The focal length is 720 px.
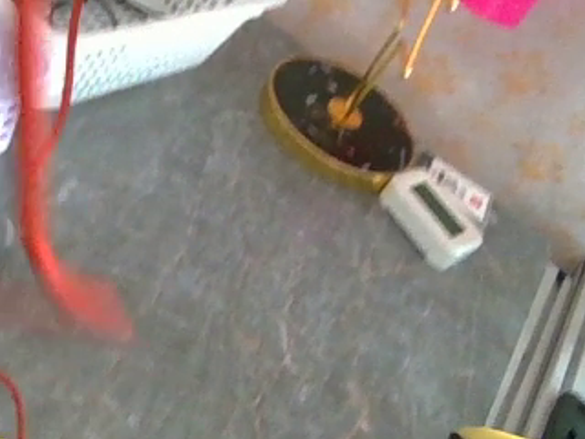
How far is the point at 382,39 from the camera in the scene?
30.37 inches

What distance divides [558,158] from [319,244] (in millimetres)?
304

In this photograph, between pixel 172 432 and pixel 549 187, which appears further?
pixel 549 187

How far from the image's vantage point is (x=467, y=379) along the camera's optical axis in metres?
0.56

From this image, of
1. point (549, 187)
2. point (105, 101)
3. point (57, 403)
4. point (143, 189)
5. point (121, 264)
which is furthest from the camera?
point (549, 187)

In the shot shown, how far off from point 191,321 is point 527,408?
281mm

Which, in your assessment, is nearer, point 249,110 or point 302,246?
point 302,246

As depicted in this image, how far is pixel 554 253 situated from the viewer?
0.79 meters

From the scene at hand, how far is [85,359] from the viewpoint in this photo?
415 mm

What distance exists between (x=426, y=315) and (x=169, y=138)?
248 millimetres

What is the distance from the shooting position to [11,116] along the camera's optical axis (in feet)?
1.46

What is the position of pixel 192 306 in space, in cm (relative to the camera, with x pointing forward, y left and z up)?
(47.6, 6.7, -5.8)

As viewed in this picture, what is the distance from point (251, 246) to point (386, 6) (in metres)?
0.35

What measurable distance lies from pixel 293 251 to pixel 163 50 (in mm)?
182

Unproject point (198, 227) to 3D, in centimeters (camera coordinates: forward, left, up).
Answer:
(52.3, 7.0, -0.6)

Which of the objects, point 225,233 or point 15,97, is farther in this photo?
point 225,233

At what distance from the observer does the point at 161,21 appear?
0.47 m

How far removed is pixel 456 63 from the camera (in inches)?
29.16

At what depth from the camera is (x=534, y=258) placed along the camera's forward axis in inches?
27.68

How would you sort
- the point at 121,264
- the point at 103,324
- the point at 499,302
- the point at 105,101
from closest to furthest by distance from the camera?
the point at 103,324
the point at 121,264
the point at 105,101
the point at 499,302

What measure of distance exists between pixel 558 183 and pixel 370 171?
0.23 meters

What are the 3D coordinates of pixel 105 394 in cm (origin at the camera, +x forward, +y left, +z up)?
(40.8, 10.8, -10.1)

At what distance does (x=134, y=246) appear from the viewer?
483 mm
